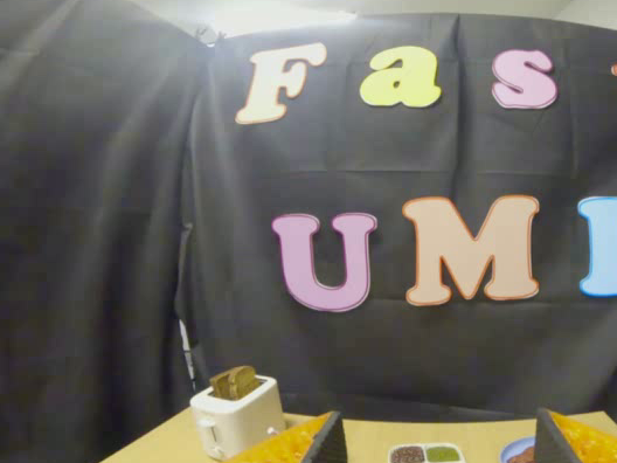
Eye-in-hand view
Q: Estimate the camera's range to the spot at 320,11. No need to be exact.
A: 229 cm
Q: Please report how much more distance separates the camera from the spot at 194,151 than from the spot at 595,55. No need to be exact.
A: 42 cm
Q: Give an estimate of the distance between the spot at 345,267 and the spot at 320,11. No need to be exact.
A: 226 cm
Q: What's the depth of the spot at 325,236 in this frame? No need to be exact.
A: 106 cm
